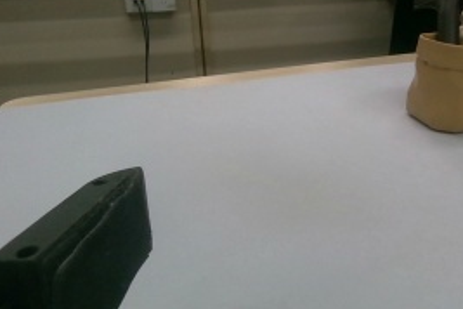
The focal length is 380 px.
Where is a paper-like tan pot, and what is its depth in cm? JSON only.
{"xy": [458, 84], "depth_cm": 31.1}
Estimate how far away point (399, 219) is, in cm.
23.3
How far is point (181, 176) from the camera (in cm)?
27.1
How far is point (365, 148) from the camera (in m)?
0.31
